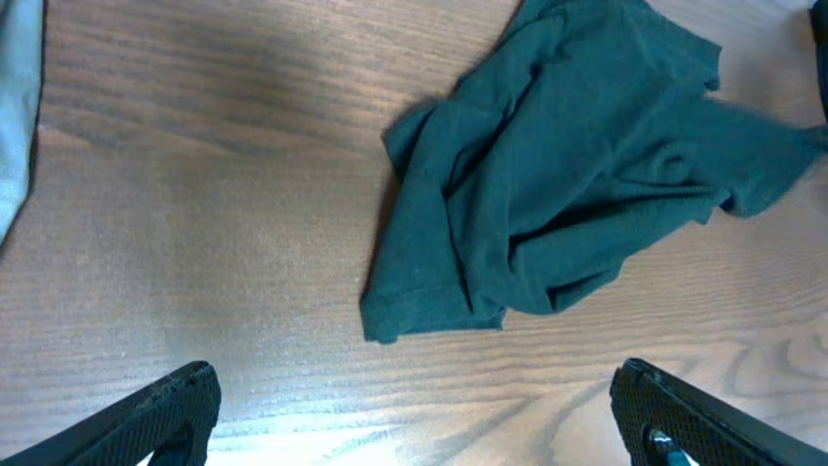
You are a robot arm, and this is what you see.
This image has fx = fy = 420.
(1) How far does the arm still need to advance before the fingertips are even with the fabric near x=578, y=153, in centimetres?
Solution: 29.6
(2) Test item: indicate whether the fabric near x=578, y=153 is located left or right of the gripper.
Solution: right
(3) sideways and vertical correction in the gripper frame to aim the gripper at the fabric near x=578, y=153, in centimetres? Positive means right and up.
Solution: 14.4, -2.8
